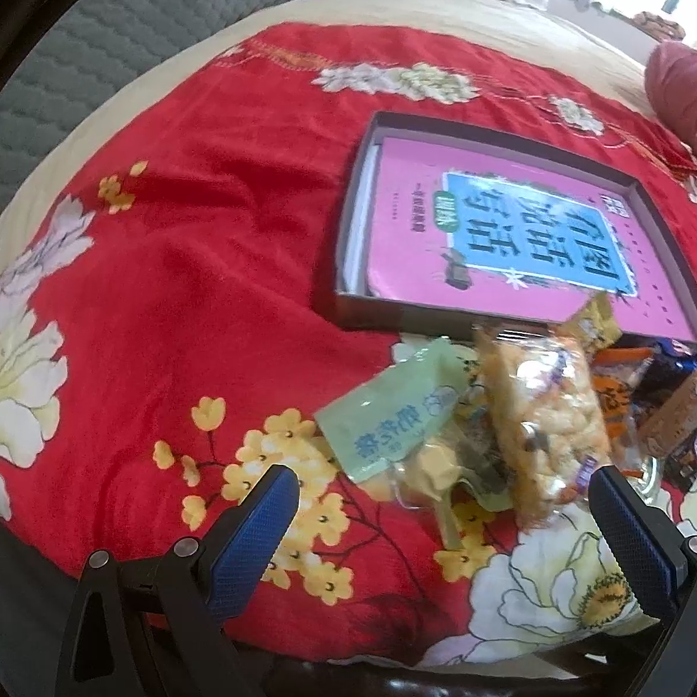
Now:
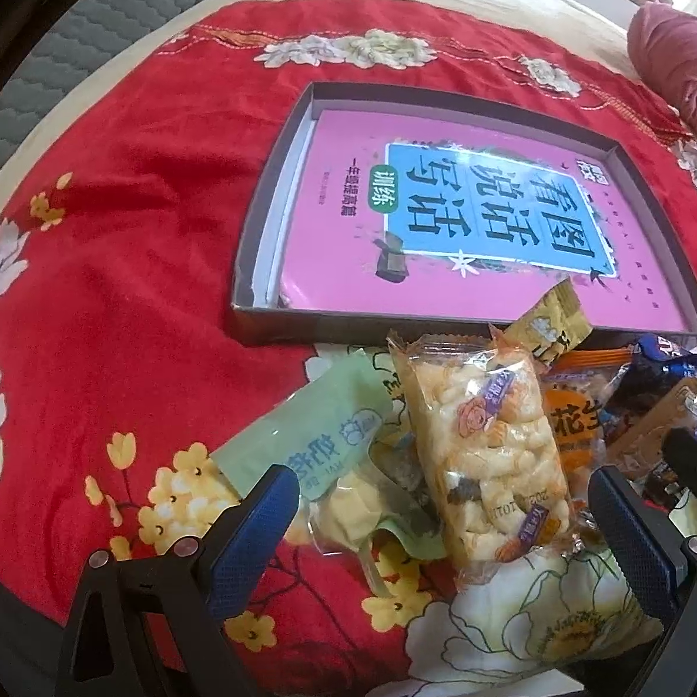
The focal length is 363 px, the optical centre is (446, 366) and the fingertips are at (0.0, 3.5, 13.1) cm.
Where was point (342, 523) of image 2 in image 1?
[429, 474]
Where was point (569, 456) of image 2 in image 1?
[607, 428]
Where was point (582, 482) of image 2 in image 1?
[617, 451]
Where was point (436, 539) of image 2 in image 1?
[503, 494]
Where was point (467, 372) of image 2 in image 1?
[536, 351]
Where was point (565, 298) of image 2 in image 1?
[602, 305]
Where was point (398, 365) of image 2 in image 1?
[478, 346]
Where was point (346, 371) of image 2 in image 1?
[431, 354]
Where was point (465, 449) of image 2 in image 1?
[537, 408]
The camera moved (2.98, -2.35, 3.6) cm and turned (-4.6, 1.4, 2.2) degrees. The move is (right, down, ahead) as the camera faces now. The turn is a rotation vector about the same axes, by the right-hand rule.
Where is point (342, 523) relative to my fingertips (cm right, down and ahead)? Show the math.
In image 1: (429, 474)
Lens distortion: too large to triangulate
Estimated depth ≈ 12.6 cm
Right of the camera ≈ -4.0 cm
Down from the camera ≈ 6.0 cm
From the fingertips = (right, down, depth) − fingertips = (-4.0, 6.0, 12.6) − (0.0, 3.5, 13.1) = (-4.0, 2.5, -0.5) cm
Is that point where the fingertips would close? no
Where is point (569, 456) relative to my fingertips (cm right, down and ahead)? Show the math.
In image 1: (607, 428)
Lens distortion: large, but it has little effect on this depth
Corrected for the turn = (607, 428) rotated by (4.6, -1.4, -2.2) degrees = (597, 392)
Disparity in y = 392 − 456 = -64 px
Pixels from centre = 392 − 366 = 26 px
Depth = (focal length × move down − pixels from centre × move ahead) ÷ disparity = (363 × (-2.35) − 26 × 3.6) ÷ (-64) = (-853.05 − 93.6) ÷ (-64) = -946.65 ÷ (-64) = 14.8 cm
Right of the camera ≈ 5.3 cm
Down from the camera ≈ 3.9 cm
From the fingertips = (right, down, depth) − fingertips = (5.3, 3.9, 14.8) − (0.0, 3.5, 13.1) = (5.3, 0.4, 1.7) cm
Is that point where the fingertips would close? no
